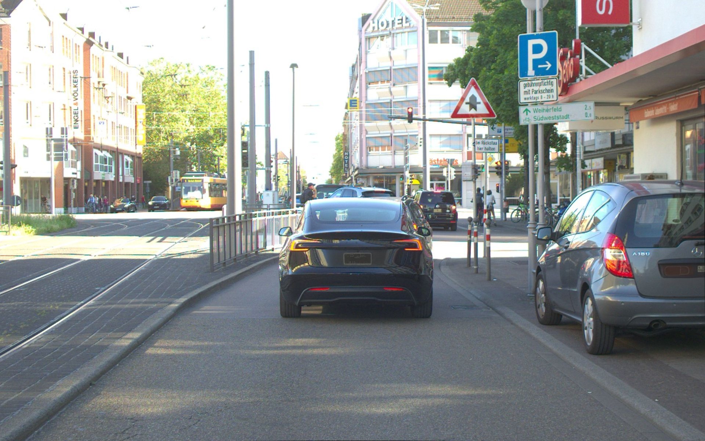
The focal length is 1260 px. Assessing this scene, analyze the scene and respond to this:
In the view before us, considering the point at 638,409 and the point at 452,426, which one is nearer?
the point at 452,426

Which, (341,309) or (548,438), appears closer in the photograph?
(548,438)

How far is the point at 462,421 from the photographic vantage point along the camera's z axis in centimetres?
849

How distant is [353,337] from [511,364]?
256 cm

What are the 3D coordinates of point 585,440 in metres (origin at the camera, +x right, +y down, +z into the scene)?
(1.48, 1.40, 7.90)

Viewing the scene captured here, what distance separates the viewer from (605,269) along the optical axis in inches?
453

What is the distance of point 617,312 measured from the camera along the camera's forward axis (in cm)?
1111

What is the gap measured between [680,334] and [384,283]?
3834 millimetres

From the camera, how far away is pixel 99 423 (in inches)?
331

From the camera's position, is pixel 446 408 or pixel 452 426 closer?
pixel 452 426

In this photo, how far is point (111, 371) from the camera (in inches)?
411

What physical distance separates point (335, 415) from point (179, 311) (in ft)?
22.6

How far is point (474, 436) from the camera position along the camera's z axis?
26.1 feet

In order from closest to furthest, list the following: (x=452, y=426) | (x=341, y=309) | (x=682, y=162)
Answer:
(x=452, y=426) < (x=341, y=309) < (x=682, y=162)

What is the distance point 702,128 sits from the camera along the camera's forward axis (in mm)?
23354

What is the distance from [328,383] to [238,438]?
7.85ft

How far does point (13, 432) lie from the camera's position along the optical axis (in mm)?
7625

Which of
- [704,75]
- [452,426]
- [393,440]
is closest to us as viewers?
[393,440]

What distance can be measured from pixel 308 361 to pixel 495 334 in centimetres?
297

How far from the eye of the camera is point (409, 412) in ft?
29.1

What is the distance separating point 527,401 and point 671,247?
2544mm

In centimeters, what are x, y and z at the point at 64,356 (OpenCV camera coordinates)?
(-254, 124, 1121)

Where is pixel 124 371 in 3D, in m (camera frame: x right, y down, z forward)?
(-1.97, 1.34, 10.97)
